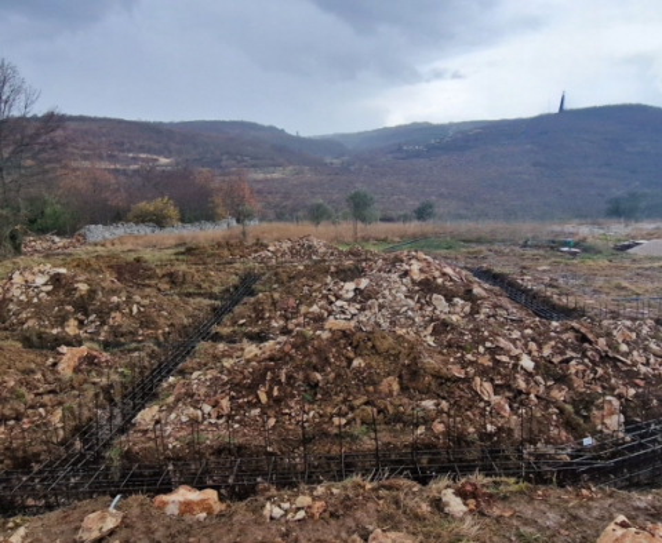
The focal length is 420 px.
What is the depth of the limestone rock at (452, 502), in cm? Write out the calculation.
Edge pixels: (441, 491), (462, 516)
Physical size ~ 26.5 cm
Size in pixels = sqrt((462 - 441)**2 + (516 - 491)**2) = 33 px
Depth = focal length * physical size / size in pixels = 420 * 26.5 / 33 = 337.3 cm
